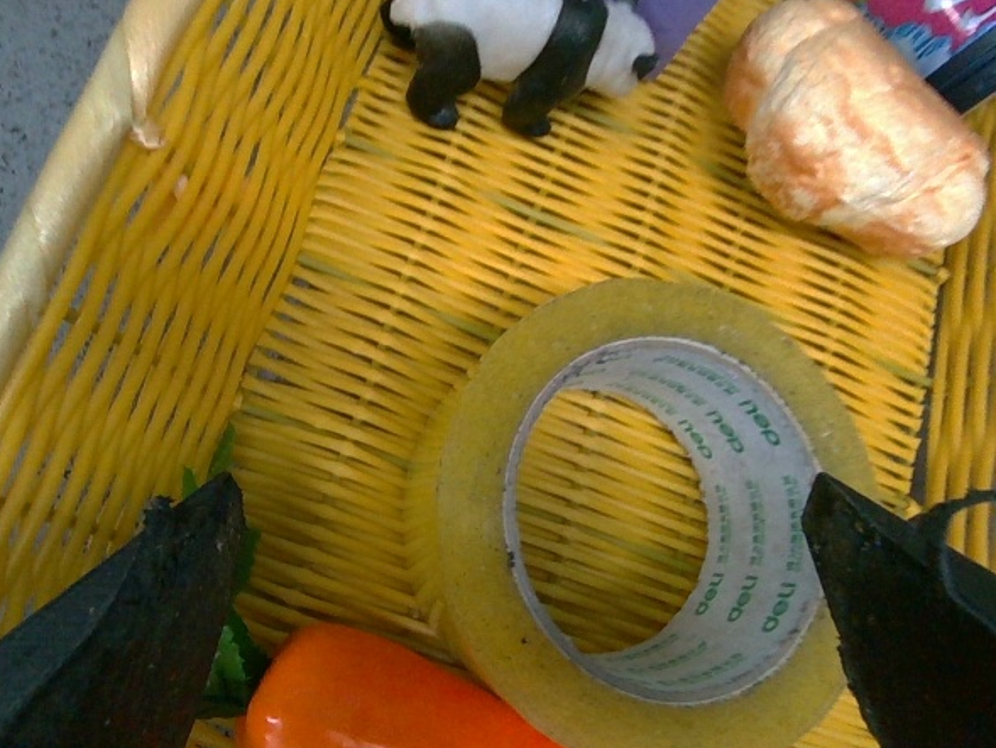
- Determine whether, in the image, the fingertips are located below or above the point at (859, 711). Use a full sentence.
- The fingertips appear above the point at (859, 711) in the image.
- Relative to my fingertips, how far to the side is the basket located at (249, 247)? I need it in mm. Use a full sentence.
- I need to move sideways to line up with the basket located at (249, 247), and the move is 65 mm left.
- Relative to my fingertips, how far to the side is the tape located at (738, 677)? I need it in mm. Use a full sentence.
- I need to move sideways to line up with the tape located at (738, 677), and the move is 54 mm right.
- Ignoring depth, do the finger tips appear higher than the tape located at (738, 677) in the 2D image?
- Yes.
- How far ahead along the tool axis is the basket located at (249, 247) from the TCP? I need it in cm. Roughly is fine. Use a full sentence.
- Depth-wise, along the approach, the basket located at (249, 247) lies in front of the fingers by 10 cm.
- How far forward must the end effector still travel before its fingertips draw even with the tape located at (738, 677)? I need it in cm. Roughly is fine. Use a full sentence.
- To be level with the tape located at (738, 677), the gripper must still advance 2 cm.
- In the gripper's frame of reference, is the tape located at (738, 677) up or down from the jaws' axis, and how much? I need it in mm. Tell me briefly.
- You'd move 69 mm down.
